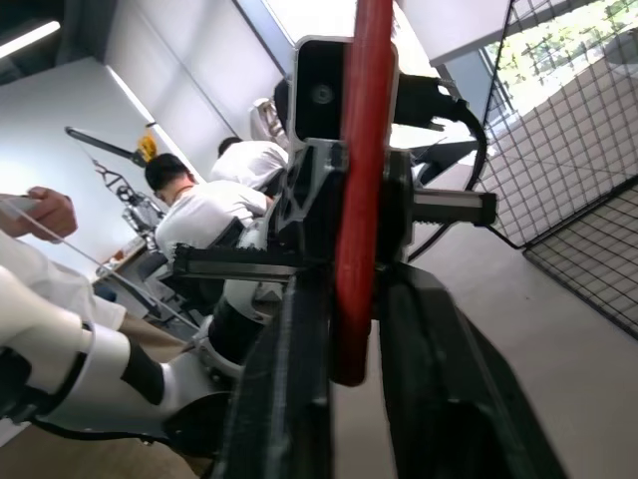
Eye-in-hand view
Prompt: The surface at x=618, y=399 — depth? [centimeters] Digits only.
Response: 21.5

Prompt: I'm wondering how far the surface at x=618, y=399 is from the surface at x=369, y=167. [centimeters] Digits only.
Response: 23.1

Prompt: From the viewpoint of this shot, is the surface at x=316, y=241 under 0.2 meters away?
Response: yes

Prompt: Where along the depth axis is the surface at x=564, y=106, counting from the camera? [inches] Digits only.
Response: 19.7

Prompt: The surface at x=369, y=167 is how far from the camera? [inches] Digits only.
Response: 3.2

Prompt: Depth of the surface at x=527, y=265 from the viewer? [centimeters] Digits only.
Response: 33.9

